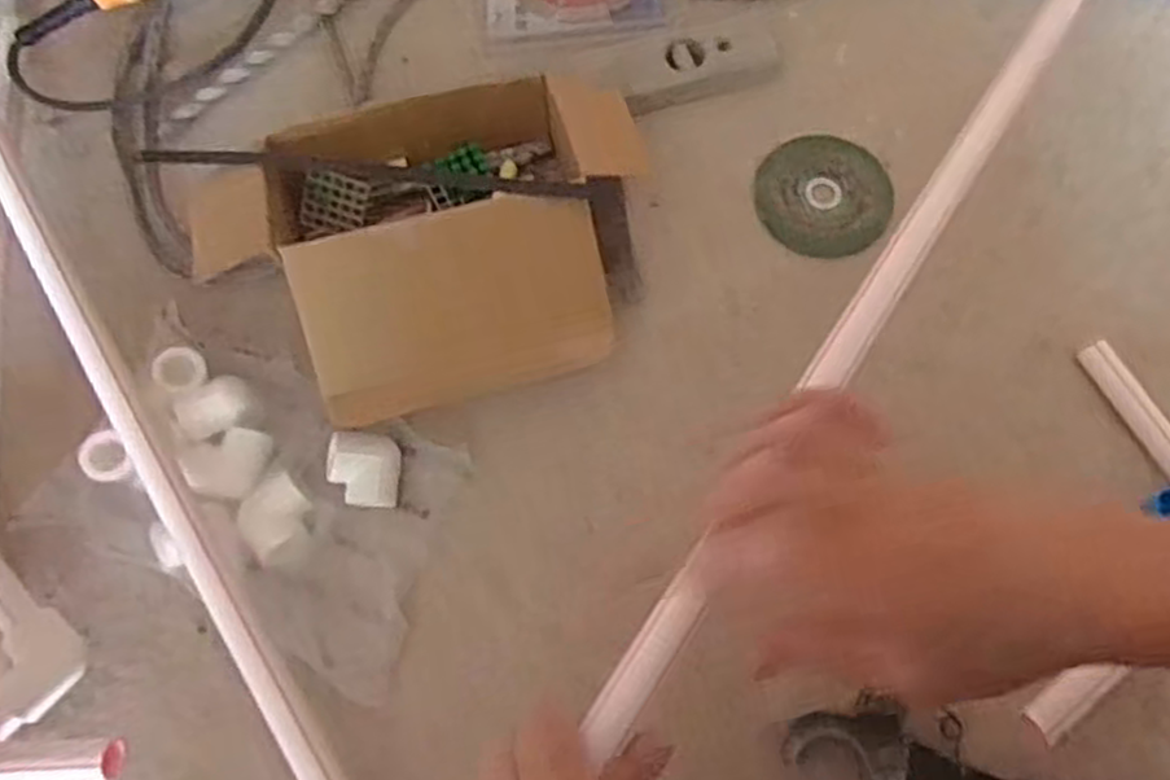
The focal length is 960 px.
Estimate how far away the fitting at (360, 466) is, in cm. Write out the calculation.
Edge pixels: (364, 431), (364, 508)
Real span ≈ 4.6 cm
Span in the image = 508 - 431 = 77 px
Depth = focal length × real span / span in the image = 960 × 4.6 / 77 = 57.4 cm
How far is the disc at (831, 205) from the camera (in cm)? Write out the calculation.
Edge pixels: (751, 196), (895, 196)
Real span ≈ 10.0 cm
Span in the image = 895 - 751 = 144 px
Depth = focal length × real span / span in the image = 960 × 10.0 / 144 = 66.7 cm
